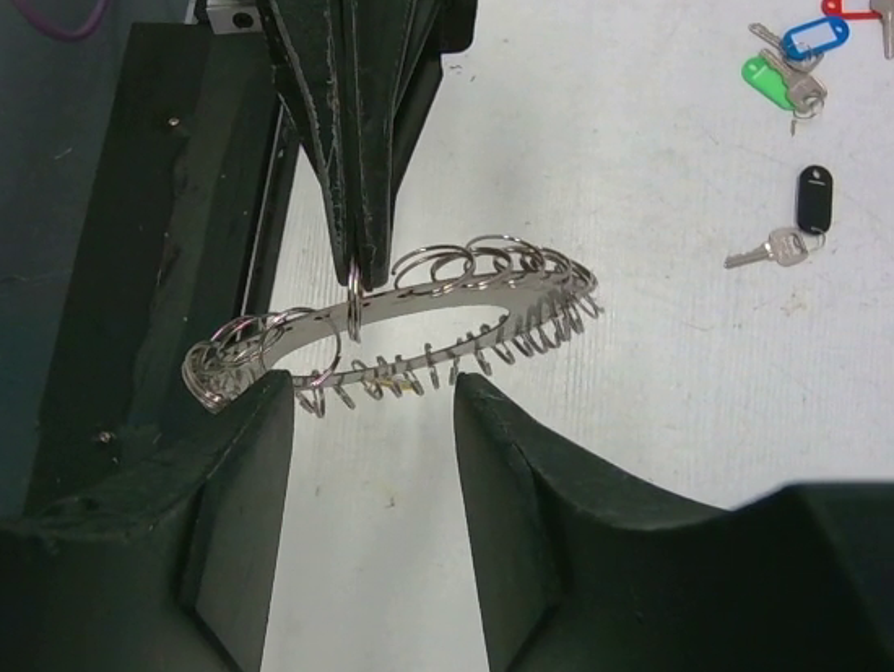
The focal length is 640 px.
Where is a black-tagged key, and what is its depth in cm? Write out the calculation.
Pixel: (815, 179)
Edges: (815, 166), (815, 233)
Span in pixels = 233 - 166 = 67 px
Real span: about 4.7 cm
Depth = focal length * real span / span in pixels = 640 * 4.7 / 67 = 44.9 cm
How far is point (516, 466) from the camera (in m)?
0.09
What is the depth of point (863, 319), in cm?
40.7
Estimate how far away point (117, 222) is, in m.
0.49
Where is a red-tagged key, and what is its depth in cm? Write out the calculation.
Pixel: (859, 8)
Edges: (821, 3), (868, 3)
Span in pixels = 868 - 821 = 47 px
Real span: about 3.1 cm
Depth = focal length * real span / span in pixels = 640 * 3.1 / 47 = 42.2 cm
